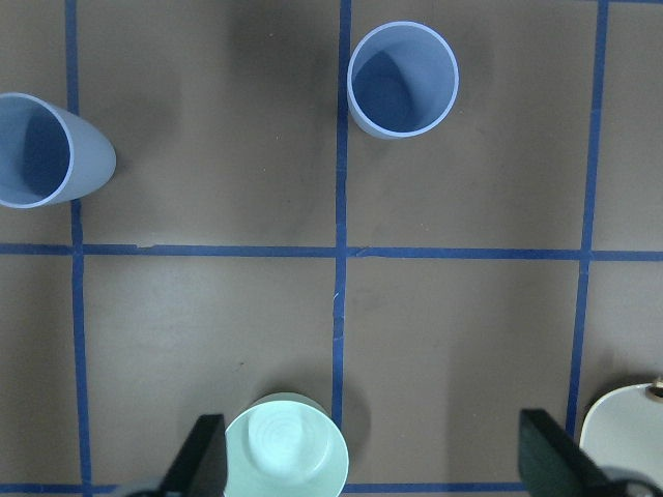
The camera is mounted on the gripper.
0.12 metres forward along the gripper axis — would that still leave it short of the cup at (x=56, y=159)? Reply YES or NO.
YES.
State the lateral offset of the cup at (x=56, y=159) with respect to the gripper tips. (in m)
0.256 metres to the left.
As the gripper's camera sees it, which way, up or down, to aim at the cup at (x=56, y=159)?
Up.
